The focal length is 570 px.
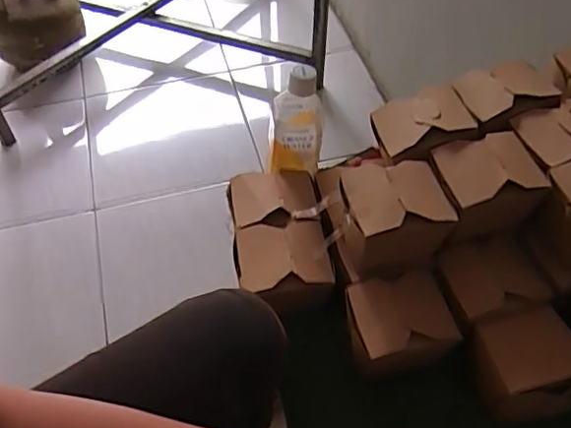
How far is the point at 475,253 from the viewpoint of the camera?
0.615 meters

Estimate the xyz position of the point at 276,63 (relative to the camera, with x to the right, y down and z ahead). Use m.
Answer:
(-0.026, -0.421, 1.599)

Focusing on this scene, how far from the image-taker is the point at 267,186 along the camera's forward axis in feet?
2.238

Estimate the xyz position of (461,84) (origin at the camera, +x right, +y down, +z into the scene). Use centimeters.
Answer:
(20.6, -15.3, 67.3)

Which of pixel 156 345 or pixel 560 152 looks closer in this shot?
pixel 156 345

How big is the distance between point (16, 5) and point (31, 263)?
0.740 m

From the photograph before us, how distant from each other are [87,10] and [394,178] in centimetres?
140.4

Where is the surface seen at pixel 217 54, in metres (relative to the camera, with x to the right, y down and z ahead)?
(-0.210, -0.490, 1.755)

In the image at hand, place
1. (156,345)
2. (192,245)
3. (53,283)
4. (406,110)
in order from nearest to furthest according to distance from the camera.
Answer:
(156,345) < (406,110) < (53,283) < (192,245)

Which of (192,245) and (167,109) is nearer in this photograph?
(192,245)

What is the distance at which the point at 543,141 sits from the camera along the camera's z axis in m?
0.617

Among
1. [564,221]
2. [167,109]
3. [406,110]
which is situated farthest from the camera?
[167,109]

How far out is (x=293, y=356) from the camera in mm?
640

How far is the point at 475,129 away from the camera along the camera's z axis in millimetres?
599

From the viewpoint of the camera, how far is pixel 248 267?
625 millimetres

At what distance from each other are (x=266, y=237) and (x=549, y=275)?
11.82 inches

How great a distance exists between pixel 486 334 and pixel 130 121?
150.9 cm

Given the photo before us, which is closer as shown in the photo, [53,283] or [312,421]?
[312,421]

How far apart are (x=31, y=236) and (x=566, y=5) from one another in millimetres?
1380

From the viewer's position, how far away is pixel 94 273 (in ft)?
4.132

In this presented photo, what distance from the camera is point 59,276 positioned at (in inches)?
49.35

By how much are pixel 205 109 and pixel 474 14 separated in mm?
862

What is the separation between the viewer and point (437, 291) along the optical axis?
0.604 metres
